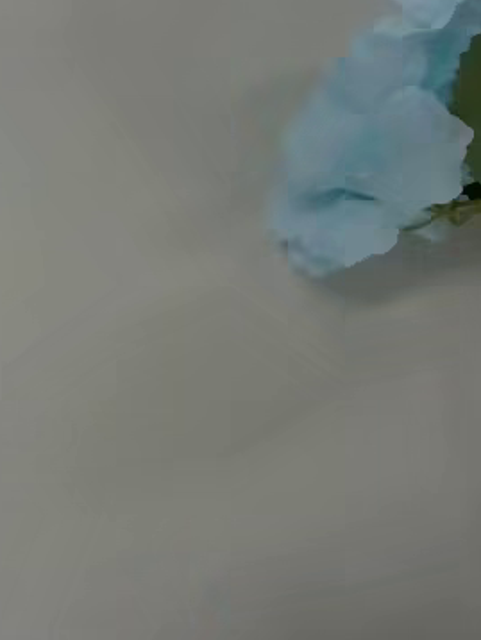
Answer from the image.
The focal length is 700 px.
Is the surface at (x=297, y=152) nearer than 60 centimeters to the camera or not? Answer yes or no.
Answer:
yes
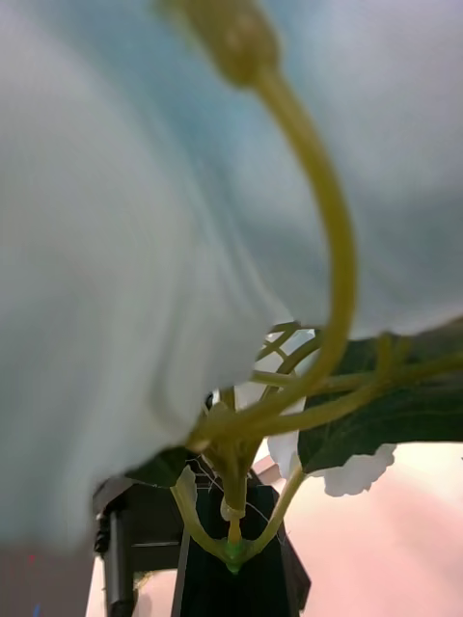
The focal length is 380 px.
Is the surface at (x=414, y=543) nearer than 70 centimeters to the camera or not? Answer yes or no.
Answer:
yes
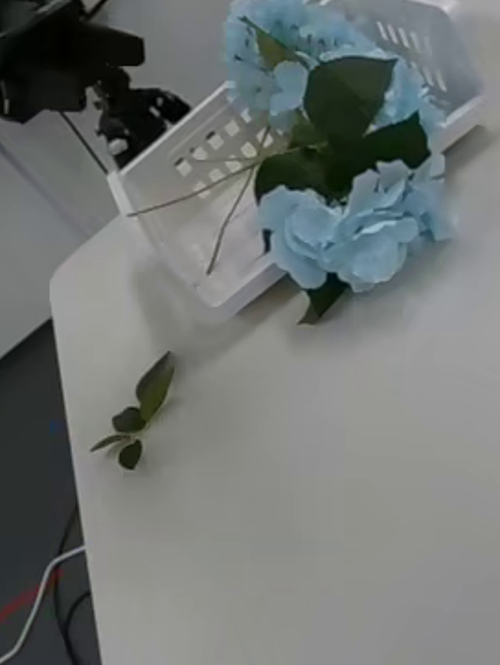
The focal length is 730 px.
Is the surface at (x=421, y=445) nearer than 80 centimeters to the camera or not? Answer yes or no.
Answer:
yes
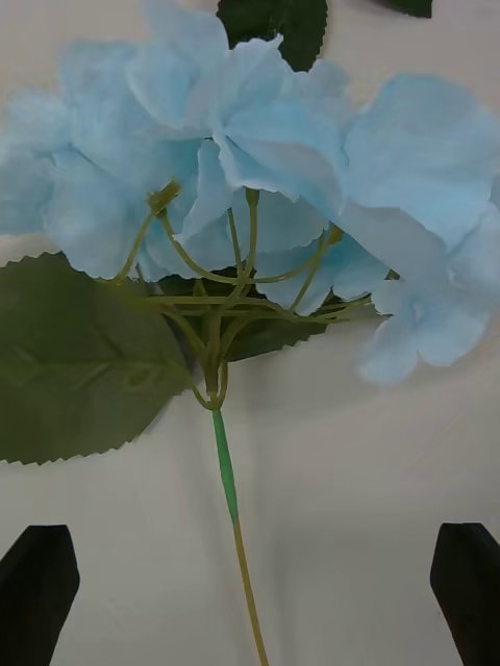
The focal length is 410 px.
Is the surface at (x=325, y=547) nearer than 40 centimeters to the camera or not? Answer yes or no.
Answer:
yes
